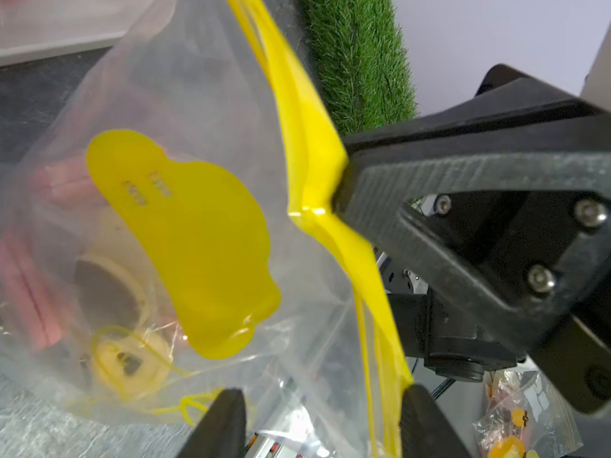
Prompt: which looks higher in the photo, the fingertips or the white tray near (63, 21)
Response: The white tray near (63, 21).

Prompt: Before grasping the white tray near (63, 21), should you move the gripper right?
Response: No.

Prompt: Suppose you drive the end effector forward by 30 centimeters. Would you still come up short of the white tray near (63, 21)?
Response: No.

